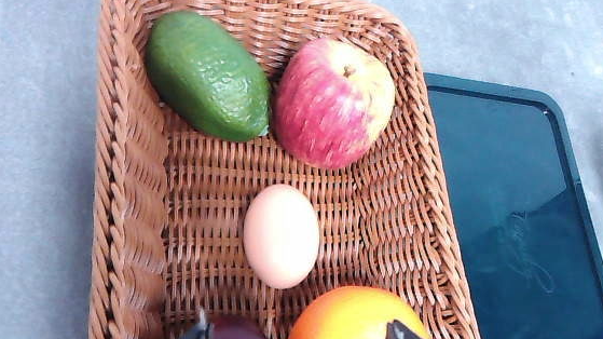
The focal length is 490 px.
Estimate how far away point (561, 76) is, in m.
0.485
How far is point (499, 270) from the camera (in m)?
0.373
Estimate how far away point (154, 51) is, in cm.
27.4
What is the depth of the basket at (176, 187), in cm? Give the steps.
True span ≈ 19.9 cm
Edges: (95, 182), (441, 165)
Apparent span = √((441 − 95)² + (182 − 165)²) = 346 px
Distance = focal length × true span / apparent span = 490 × 19.9 / 346 = 28.2 cm
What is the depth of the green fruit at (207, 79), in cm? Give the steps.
True span ≈ 5.4 cm
Edges: (178, 112), (240, 45)
Apparent span = √((240 − 178)² + (112 − 45)²) = 91 px
Distance = focal length × true span / apparent span = 490 × 5.4 / 91 = 29.1 cm
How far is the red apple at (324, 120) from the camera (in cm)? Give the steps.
True span ≈ 7.7 cm
Edges: (304, 161), (360, 48)
Apparent span = √((360 − 304)² + (161 − 48)²) = 126 px
Distance = focal length × true span / apparent span = 490 × 7.7 / 126 = 29.9 cm
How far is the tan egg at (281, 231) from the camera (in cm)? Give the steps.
True span ≈ 5.9 cm
Edges: (281, 185), (281, 288)
Apparent span = 288 − 185 = 103 px
Distance = focal length × true span / apparent span = 490 × 5.9 / 103 = 28.1 cm
